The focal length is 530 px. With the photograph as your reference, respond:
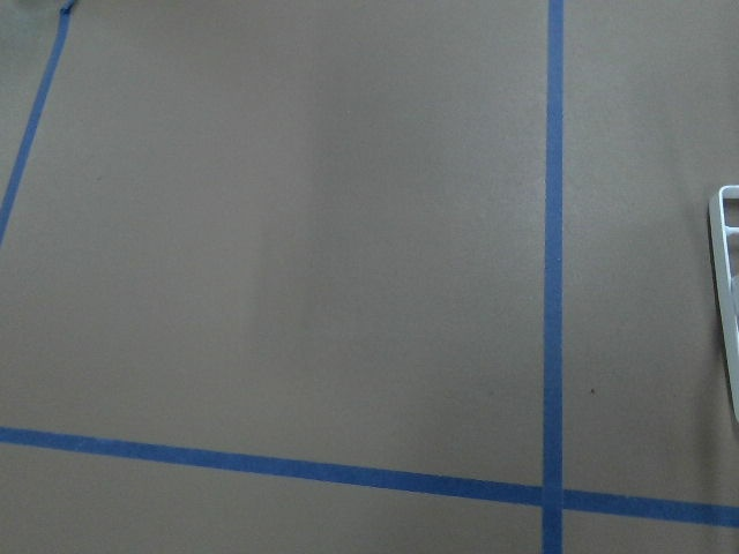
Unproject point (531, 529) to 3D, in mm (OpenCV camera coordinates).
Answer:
(84, 133, 279)

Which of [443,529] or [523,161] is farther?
[523,161]

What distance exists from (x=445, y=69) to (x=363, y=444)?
0.841 feet

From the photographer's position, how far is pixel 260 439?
0.318 meters

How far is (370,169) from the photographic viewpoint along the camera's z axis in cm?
36.0

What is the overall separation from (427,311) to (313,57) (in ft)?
0.697

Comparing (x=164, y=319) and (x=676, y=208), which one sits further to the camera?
(x=164, y=319)

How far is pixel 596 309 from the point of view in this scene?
0.306 meters

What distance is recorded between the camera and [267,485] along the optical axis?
0.309 metres

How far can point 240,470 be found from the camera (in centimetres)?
31.4

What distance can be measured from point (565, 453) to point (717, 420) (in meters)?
0.080

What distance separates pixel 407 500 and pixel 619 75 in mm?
296

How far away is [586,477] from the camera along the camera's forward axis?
0.281m

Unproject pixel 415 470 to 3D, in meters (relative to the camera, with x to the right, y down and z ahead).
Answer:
(0.025, 0.109, 0.297)

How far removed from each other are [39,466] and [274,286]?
0.187 metres

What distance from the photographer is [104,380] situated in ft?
1.140

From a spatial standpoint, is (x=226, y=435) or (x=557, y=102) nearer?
(x=226, y=435)

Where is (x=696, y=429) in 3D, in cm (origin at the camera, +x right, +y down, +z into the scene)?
(17.1, 8.1, 27.9)

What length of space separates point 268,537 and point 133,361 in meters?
0.141

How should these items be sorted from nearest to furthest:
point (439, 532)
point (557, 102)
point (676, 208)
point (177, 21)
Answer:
point (439, 532) < point (676, 208) < point (557, 102) < point (177, 21)

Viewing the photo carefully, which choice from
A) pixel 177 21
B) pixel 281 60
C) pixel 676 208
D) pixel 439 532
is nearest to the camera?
pixel 439 532

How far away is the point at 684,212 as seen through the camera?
0.314 m

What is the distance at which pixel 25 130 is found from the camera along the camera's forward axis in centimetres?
42.6
